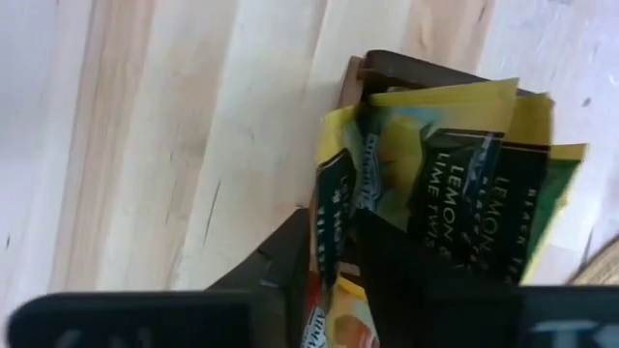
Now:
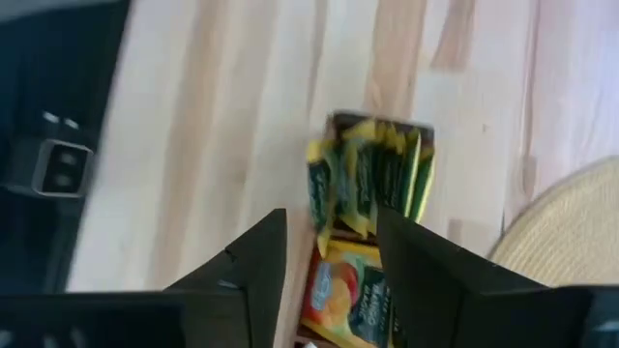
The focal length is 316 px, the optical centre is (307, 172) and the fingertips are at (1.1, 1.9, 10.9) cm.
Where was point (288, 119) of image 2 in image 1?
[279, 56]
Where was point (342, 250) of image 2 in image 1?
[354, 296]
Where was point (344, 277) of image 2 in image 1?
[350, 341]
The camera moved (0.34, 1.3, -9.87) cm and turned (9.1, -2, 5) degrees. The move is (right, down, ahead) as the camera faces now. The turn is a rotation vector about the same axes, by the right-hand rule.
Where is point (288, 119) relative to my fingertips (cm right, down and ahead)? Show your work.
In image 1: (279, 56)
Lens distortion: small
With the camera's turn undone = (279, 56) rotated by (-9.1, 2, -5) degrees = (284, 113)
Shift in y = 113 - 119 = -6 px, too small to triangulate
Depth ≈ 27.7 cm
Right of the camera = (x - centre x) * depth / focal length = (288 - 307) * 27.7 / 316 = -1.7 cm
Down from the camera = (y - centre y) * depth / focal length = (119 - 172) * 27.7 / 316 = -4.6 cm
Offset = (right, down, depth) - fingertips = (-1.7, -4.6, 27.7) - (1.1, 1.9, 10.9) = (-2.8, -6.5, 16.8) cm
If I closed now, would that point be between the fingertips? no
